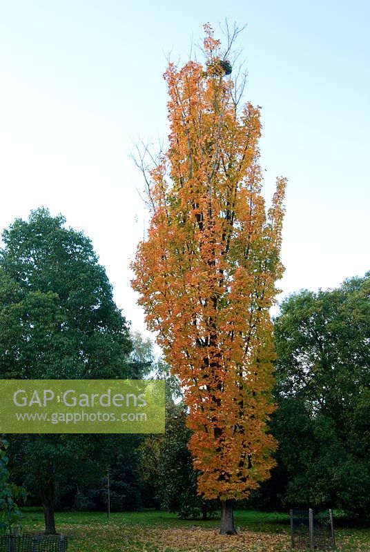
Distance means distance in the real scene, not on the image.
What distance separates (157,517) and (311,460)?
43.1 feet

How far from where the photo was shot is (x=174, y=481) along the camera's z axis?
2739 cm

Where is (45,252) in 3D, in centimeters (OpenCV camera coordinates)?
(-497, -83, 2033)

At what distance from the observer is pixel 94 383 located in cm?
1908

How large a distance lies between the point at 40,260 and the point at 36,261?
0.49ft

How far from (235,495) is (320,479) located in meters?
5.14

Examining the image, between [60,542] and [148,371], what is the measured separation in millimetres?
33896

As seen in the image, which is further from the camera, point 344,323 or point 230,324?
point 344,323

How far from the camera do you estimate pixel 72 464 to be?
18.1 meters

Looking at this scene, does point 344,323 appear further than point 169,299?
Yes

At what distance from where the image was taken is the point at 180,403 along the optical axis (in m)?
41.3

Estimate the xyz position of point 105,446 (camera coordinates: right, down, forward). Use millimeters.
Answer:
(-2737, 5865, 19531)

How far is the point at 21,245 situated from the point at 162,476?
14582 millimetres

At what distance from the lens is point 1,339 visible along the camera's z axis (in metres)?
18.1

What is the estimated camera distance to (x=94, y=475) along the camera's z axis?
1969cm

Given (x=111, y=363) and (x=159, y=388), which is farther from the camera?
(x=159, y=388)

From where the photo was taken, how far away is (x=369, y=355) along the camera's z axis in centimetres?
2311

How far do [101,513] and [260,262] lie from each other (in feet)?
78.9

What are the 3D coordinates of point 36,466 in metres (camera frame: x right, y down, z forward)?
(-4.59, 5.92, 17.64)

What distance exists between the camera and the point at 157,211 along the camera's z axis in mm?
19641

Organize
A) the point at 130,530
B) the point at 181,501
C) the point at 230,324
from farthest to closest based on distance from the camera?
the point at 181,501
the point at 130,530
the point at 230,324

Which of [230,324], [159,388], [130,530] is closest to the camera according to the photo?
[230,324]

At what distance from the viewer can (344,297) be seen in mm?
24922
